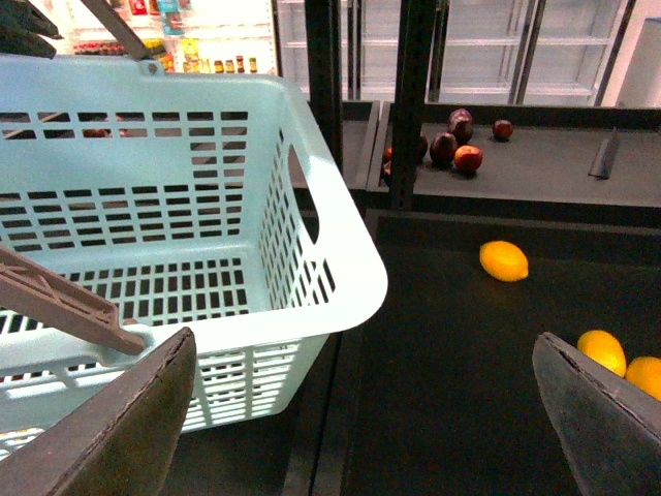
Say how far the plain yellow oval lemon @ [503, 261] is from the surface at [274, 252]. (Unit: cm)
Approx. 50.6 cm.

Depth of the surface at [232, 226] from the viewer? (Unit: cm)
Approx. 46.3 cm.

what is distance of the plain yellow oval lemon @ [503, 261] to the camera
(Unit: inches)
Approx. 29.3 in.

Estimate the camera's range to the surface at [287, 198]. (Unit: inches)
Approx. 13.8 in.

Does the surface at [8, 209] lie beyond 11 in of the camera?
Yes.

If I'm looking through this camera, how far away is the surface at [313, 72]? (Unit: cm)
Approx. 74.2 cm.

